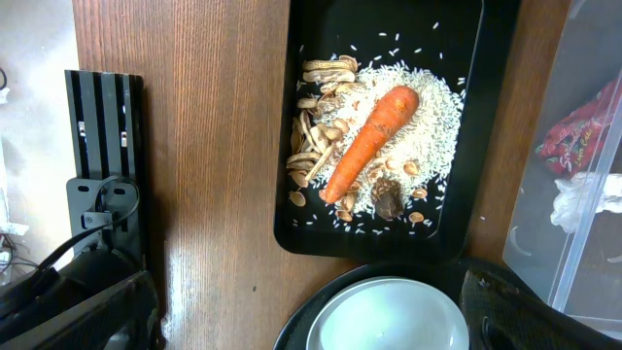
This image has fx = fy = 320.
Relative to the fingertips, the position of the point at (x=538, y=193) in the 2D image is higher.
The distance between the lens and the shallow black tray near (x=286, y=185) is 33.3 cm.
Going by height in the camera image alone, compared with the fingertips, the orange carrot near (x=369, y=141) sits higher.
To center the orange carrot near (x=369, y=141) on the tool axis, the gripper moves 5.4 cm to the right and 2.8 cm down.
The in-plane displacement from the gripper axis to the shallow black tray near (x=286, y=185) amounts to 2.7 cm to the left and 8.3 cm down.
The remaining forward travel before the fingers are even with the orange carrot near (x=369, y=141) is 20.8 cm.
